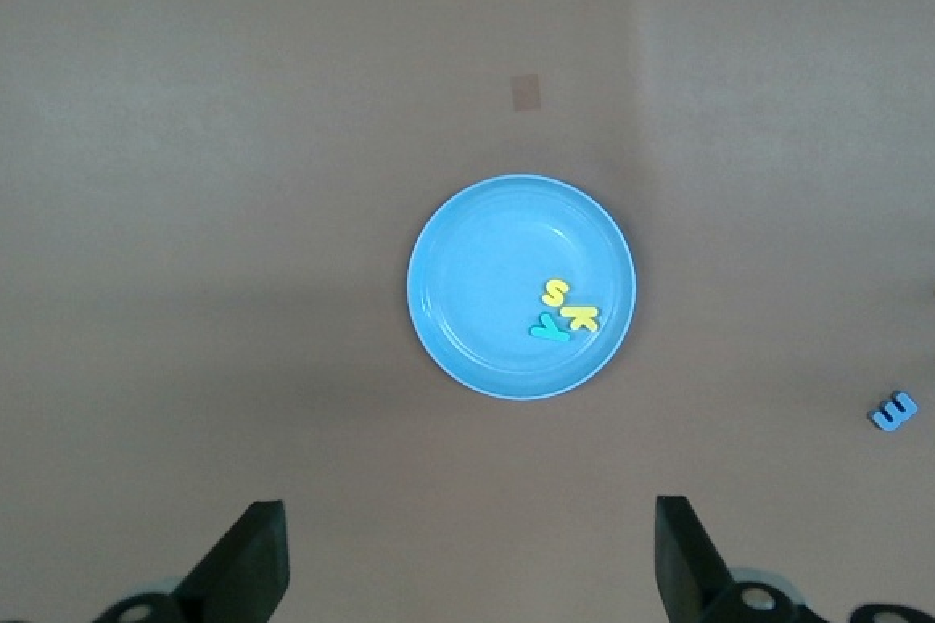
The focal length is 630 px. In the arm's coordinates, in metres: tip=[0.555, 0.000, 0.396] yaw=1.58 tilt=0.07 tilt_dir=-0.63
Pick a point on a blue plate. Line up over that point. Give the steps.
Blue plate: at (506, 332)
Where the gripper would land: (522, 278)
Gap right in the picture ≈ -0.014 m
Gap up in the picture ≈ -0.049 m
Picture right, in the arm's axes = (cos(yaw), sin(yaw)) = (cos(1.58), sin(1.58)) = (-0.009, 1.000)
Picture up, in the arm's axes = (-sin(yaw), cos(yaw)) = (-1.000, -0.009)
Move = gap right × picture right + gap up × picture up = -0.014 × (-0.009, 1.000) + (-0.049) × (-1.000, -0.009) = (0.049, -0.014) m
New position = tip + move = (0.555, 0.000) + (0.049, -0.014) = (0.604, -0.014) m
Length of the move = √(0.049² + (-0.014)²) = 0.051 m
Lined up before moving (within 0.02 m)? 0.051 ≥ 0.02, so no
